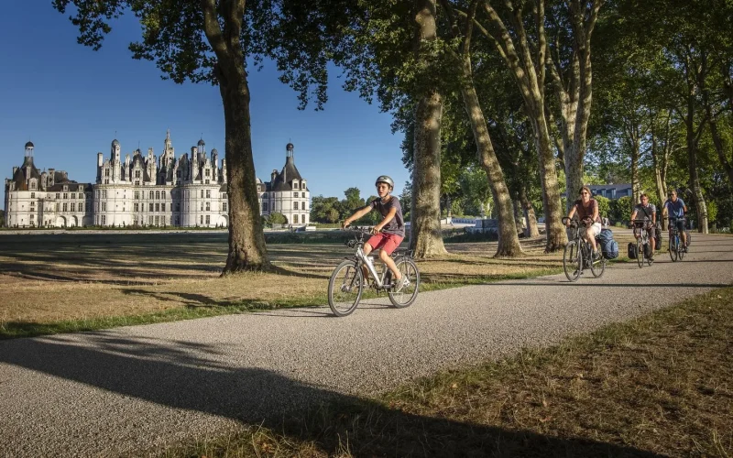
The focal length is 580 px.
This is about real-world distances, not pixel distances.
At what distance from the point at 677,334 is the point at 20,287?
1228cm

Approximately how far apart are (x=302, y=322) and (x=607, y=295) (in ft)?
17.0

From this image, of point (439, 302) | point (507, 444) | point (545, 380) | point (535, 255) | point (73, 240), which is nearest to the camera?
point (507, 444)

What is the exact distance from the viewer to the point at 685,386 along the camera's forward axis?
4.06 meters

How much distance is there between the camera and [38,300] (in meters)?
9.91

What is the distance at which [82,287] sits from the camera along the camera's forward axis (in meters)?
12.1

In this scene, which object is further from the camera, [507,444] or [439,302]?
[439,302]

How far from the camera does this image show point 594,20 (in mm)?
20672

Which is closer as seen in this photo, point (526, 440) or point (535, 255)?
point (526, 440)

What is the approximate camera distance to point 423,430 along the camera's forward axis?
3.30 metres

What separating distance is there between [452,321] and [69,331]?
14.8ft

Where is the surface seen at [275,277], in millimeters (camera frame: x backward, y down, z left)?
(-13188, 1089, 2064)

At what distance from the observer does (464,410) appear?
11.9 feet

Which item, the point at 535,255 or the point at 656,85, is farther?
the point at 656,85

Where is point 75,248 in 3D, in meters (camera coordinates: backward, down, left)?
(-31.84, 1.08, 15.91)

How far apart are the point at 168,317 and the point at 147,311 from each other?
0.76 metres

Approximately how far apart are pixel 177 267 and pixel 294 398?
15.4m

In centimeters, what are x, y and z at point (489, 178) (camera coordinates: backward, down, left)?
(-1973, -172, -418)

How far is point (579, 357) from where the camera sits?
4988 mm

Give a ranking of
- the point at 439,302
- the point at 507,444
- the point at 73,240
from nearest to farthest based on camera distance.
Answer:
the point at 507,444 < the point at 439,302 < the point at 73,240

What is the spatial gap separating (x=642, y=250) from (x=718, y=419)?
12.8 m

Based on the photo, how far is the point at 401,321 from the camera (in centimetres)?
718

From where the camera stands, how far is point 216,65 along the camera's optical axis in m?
14.4
